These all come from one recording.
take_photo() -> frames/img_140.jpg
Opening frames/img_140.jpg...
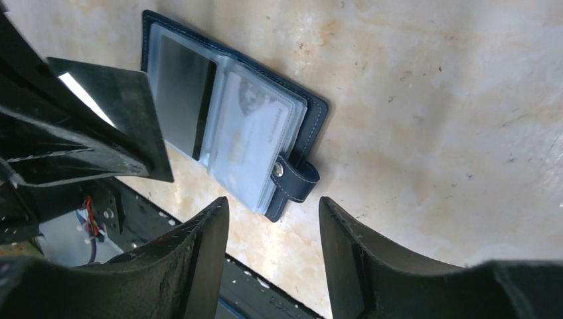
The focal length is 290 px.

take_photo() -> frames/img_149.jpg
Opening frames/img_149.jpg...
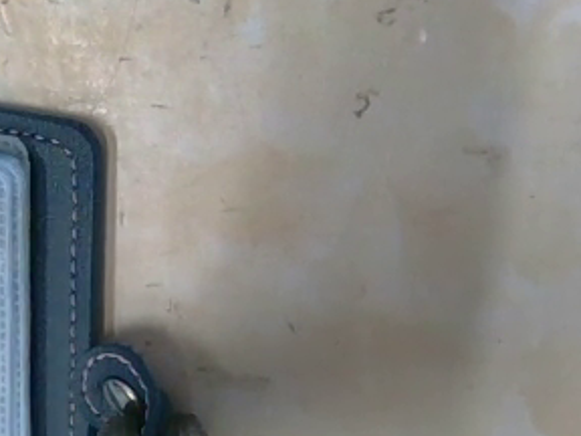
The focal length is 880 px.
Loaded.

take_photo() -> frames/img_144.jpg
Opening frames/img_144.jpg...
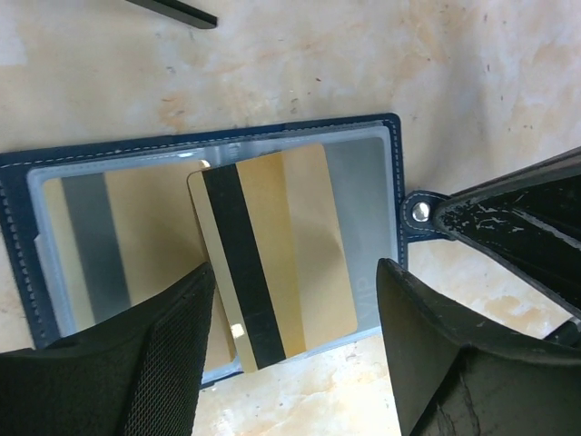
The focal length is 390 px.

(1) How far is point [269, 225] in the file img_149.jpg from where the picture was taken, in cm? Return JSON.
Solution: {"estimate_cm": 12.9}
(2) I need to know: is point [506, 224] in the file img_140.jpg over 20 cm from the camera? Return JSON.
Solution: {"estimate": false}
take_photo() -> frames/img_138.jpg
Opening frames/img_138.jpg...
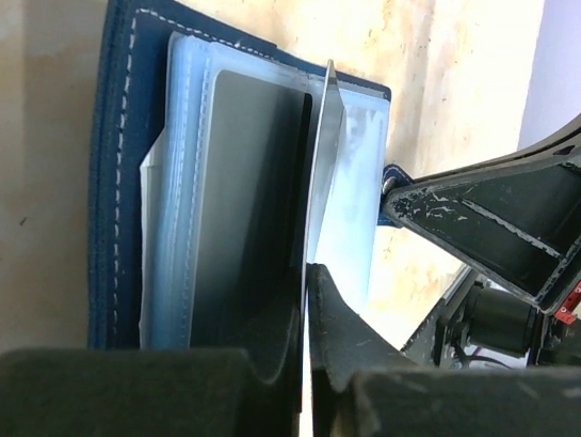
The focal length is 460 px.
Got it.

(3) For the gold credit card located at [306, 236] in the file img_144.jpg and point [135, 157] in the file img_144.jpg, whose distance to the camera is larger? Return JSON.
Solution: {"estimate": "gold credit card located at [306, 236] in the file img_144.jpg"}
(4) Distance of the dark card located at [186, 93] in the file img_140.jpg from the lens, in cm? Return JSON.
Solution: {"estimate_cm": 21.5}
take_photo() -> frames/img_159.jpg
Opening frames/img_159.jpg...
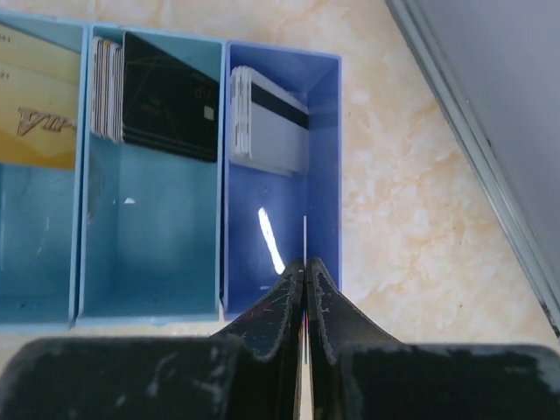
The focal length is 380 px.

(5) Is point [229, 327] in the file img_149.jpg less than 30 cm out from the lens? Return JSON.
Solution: {"estimate": true}
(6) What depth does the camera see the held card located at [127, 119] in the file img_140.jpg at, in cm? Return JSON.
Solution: {"estimate_cm": 17.2}
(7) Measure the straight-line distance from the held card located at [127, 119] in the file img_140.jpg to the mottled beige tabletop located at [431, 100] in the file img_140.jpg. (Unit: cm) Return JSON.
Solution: {"estimate_cm": 17.0}
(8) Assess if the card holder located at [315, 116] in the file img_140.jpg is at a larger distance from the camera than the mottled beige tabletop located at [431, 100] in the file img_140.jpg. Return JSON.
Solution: {"estimate": true}
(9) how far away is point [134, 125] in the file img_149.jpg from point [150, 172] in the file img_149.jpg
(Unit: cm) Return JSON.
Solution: {"estimate_cm": 0.7}
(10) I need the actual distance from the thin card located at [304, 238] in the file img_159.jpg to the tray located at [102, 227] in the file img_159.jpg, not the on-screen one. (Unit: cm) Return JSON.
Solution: {"estimate_cm": 14.6}
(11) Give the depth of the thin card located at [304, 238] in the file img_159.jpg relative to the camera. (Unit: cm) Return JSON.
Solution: {"estimate_cm": 31.0}
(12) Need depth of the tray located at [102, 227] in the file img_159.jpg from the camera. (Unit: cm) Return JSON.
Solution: {"estimate_cm": 24.6}
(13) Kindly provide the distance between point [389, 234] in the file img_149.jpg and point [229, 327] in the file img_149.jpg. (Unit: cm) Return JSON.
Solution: {"estimate_cm": 3.0}
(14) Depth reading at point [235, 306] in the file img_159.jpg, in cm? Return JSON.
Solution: {"estimate_cm": 24.0}
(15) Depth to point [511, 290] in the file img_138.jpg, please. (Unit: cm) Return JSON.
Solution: {"estimate_cm": 20.4}
